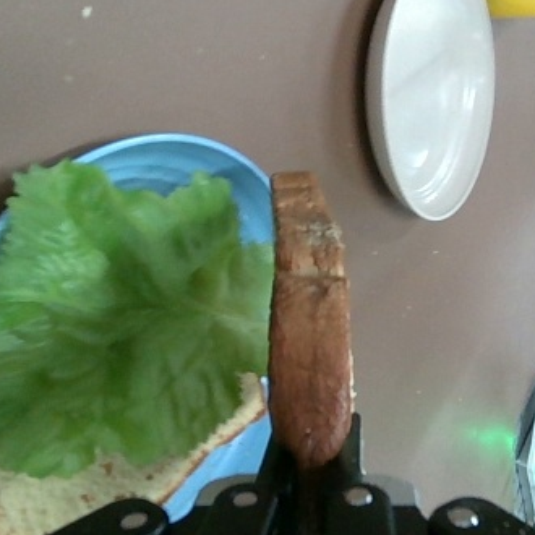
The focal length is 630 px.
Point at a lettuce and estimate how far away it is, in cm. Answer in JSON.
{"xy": [115, 318], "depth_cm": 23.4}
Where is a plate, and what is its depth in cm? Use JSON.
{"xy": [182, 159], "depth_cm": 28.3}
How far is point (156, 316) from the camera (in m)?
0.246
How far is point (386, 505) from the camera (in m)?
0.115
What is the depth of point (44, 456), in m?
0.223
